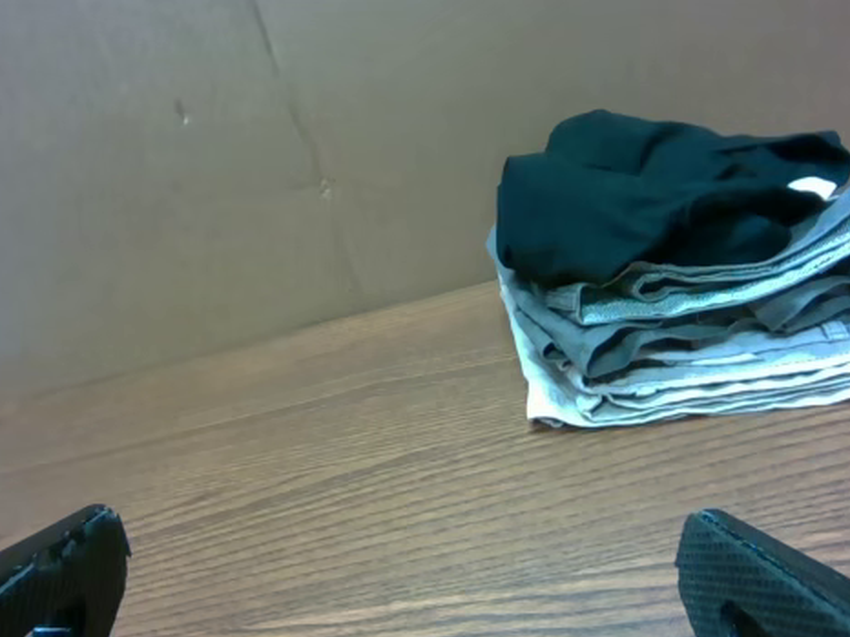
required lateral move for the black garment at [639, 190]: Right
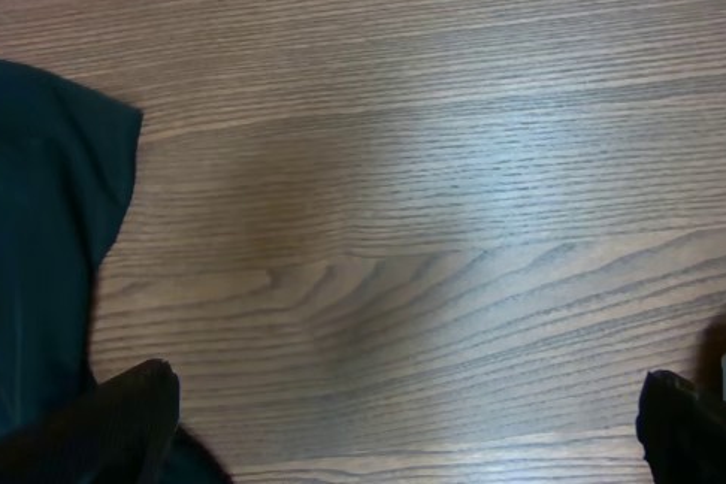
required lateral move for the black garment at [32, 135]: Left
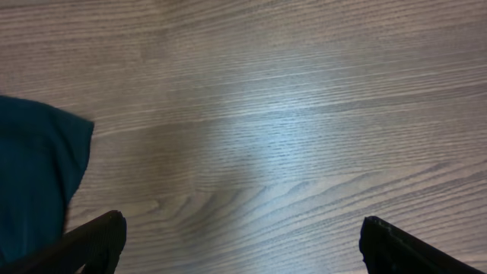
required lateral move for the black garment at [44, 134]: Left
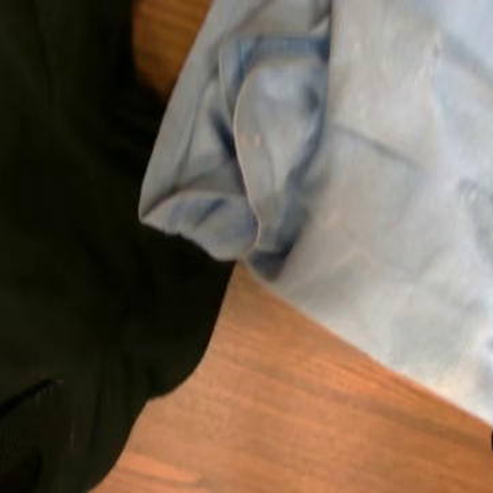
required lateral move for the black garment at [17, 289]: Left
